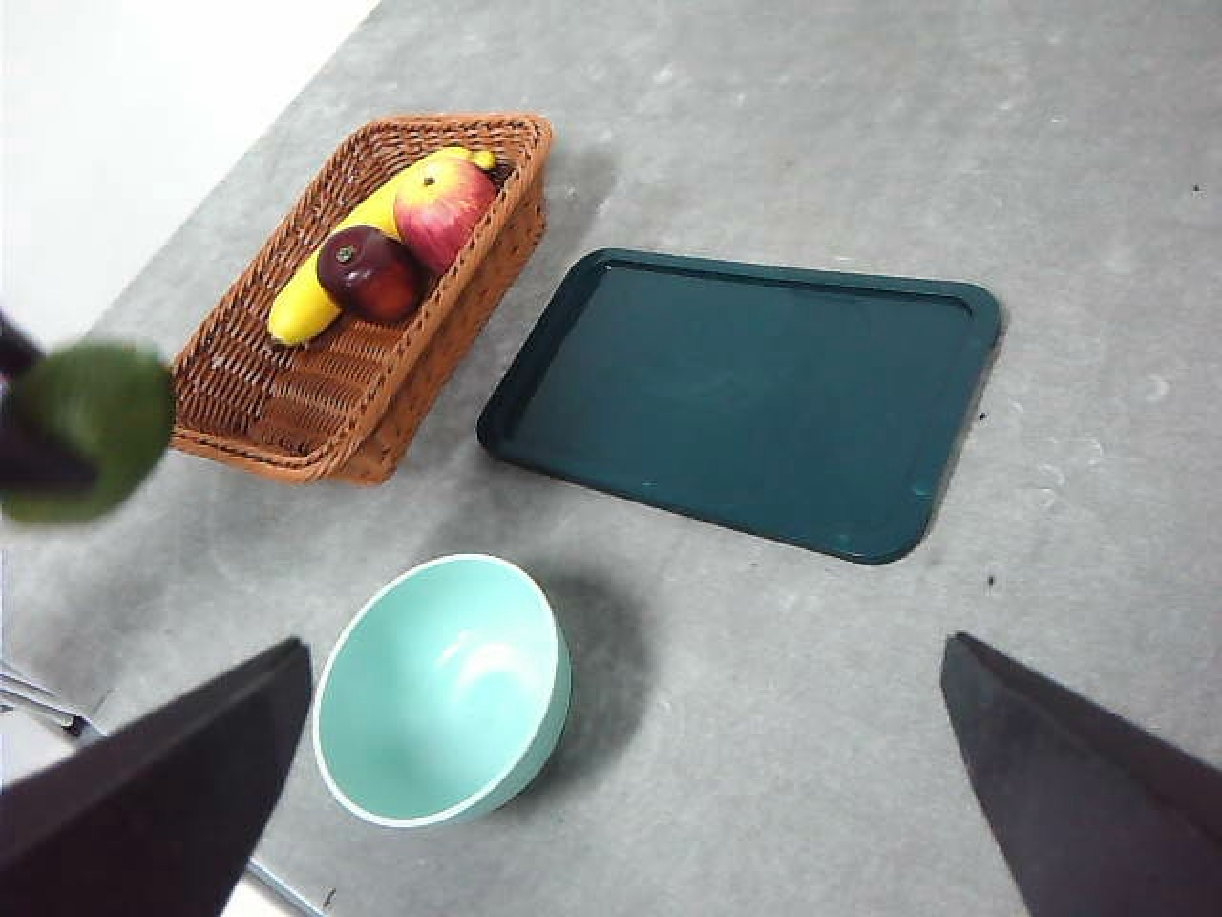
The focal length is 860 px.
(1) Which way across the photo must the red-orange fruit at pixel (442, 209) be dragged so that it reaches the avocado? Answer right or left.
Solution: left
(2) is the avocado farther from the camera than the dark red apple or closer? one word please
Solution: closer
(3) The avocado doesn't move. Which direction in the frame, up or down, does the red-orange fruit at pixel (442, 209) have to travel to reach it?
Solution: down
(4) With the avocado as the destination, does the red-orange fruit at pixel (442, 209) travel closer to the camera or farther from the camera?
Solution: closer
